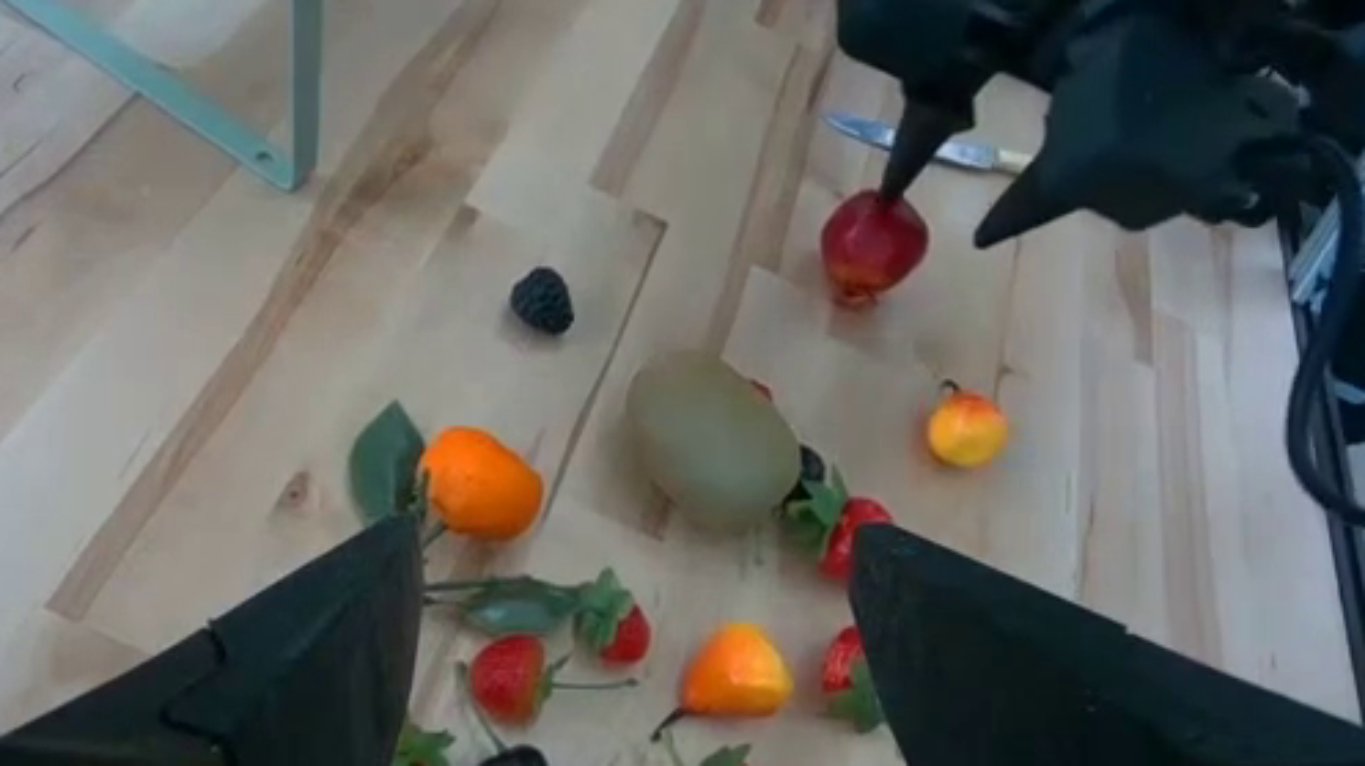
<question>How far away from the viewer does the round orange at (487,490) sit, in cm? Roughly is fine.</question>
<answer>approx. 29 centimeters</answer>
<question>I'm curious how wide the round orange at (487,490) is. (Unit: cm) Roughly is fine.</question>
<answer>approx. 4 centimeters</answer>
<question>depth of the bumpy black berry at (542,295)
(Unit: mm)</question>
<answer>approx. 357 millimeters</answer>
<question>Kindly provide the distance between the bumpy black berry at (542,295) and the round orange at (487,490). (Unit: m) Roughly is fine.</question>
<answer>approx. 0.10 meters</answer>
